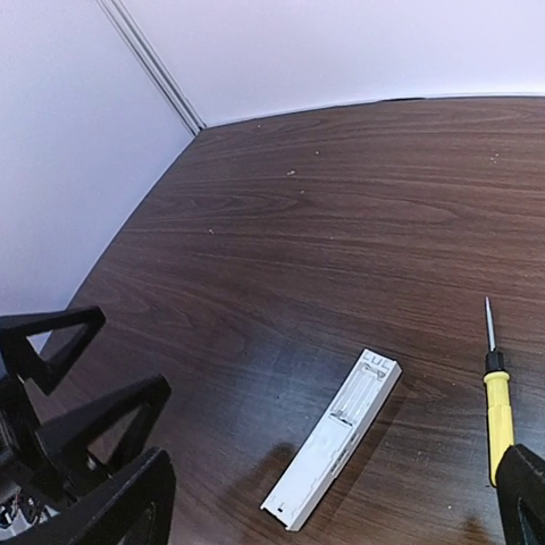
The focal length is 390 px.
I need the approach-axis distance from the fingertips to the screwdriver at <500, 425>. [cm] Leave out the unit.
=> 10.5
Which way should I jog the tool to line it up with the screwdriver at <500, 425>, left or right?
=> right
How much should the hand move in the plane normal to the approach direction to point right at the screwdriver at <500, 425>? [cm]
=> right by 11.2; down by 10.0
